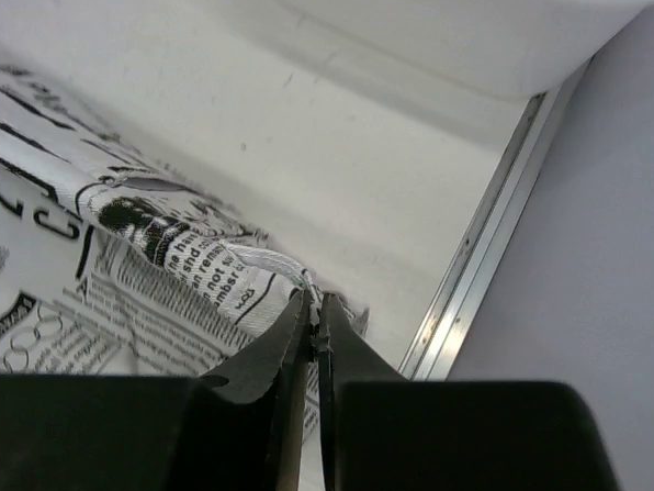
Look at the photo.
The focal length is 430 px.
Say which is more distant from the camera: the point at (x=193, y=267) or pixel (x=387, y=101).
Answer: I think pixel (x=387, y=101).
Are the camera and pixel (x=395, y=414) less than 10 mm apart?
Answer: Nope.
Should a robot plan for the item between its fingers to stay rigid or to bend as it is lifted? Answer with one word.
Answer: Bend
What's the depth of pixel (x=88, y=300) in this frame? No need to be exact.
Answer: Estimated at 329 mm.
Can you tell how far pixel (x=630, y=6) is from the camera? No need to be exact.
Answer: About 211 mm from the camera.
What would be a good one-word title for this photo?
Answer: Pinched
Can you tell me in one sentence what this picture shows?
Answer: A dark two-fingered gripper is pinching a piece of white fabric with a black newspaper-style print, over a white surface with a metal strip along its edge.
